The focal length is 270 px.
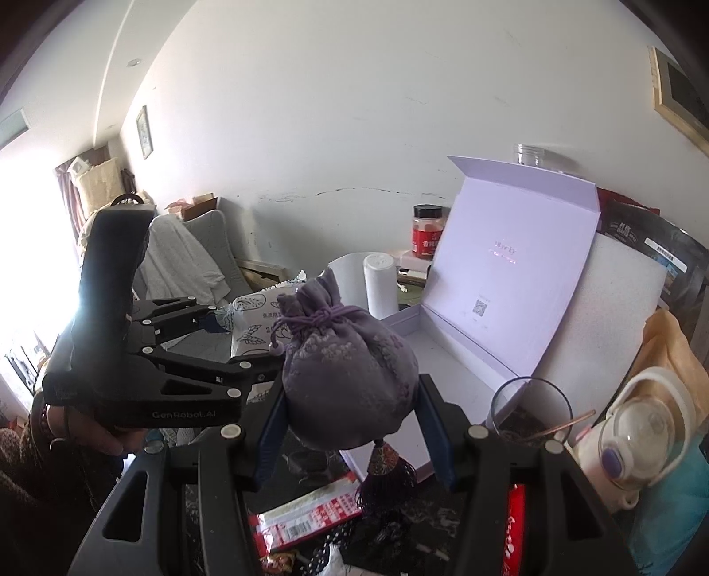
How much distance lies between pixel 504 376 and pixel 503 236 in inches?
7.39

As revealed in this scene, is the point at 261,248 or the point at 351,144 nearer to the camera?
the point at 351,144

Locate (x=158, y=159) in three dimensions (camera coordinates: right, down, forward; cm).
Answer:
(-133.3, -101.7, 131.8)

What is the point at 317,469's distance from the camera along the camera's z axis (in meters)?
0.29

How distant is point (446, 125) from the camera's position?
1.421 feet

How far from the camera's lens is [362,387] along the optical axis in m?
0.10

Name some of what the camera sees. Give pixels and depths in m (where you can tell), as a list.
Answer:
- box (451, 367): 0.395 m
- red-and-white packet (310, 514): 0.231 m
- purple embroidered drawstring pouch (350, 376): 0.096 m
- drinking glass (529, 403)
- white bottle (638, 425)

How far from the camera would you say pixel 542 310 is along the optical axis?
27.3 centimetres

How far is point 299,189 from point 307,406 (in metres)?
0.78

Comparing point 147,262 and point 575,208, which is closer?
point 575,208

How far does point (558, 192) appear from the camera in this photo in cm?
23.6

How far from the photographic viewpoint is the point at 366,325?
4.42 inches

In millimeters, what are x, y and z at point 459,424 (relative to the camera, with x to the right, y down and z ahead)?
(35, 38, 78)

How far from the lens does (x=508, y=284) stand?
0.32m

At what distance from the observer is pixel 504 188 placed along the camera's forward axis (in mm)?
318

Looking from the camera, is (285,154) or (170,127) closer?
(285,154)

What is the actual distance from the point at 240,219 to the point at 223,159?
0.27 meters

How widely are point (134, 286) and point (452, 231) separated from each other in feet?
3.09
